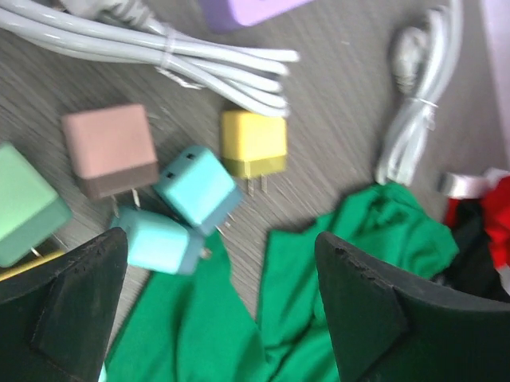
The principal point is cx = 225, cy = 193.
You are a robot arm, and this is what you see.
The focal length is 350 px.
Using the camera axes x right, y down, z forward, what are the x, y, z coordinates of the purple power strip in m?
(0.004, -0.102, 0.196)
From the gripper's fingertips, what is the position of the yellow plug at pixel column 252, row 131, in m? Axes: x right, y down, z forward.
(0.020, -0.058, 0.074)
